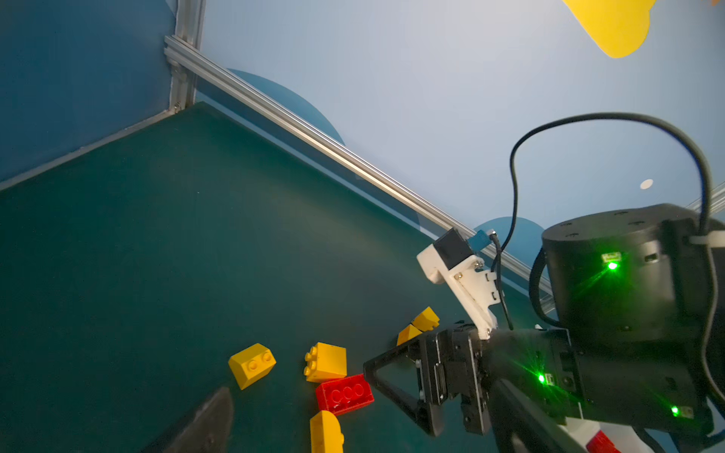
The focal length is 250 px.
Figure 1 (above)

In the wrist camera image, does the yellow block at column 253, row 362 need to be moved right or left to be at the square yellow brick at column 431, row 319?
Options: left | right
right
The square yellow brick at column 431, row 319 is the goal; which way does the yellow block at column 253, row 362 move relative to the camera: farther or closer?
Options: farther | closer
farther
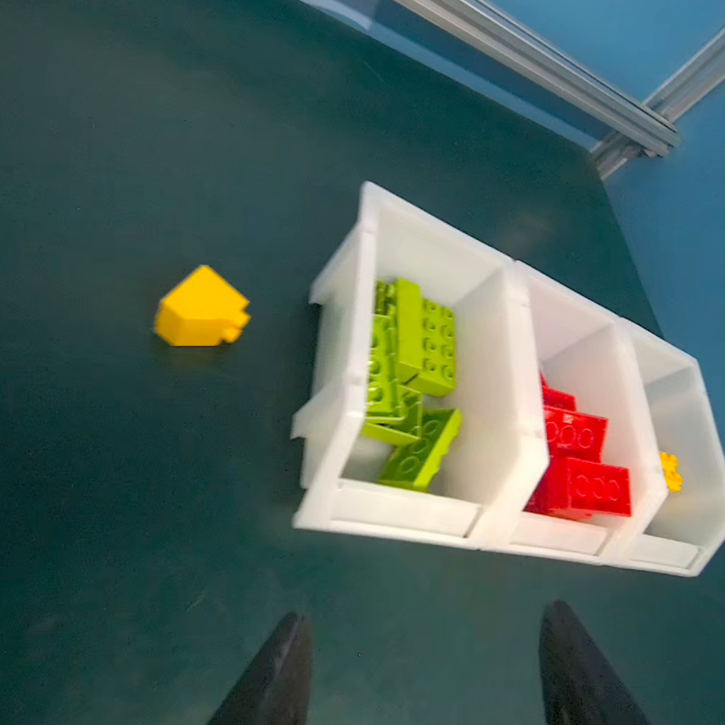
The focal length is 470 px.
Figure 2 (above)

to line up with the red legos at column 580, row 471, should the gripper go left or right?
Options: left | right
right
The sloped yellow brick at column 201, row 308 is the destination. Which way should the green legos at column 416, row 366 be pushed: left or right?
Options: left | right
left
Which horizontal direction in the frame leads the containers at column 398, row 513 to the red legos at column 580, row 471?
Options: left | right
right
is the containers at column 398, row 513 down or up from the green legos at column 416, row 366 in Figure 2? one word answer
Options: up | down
down
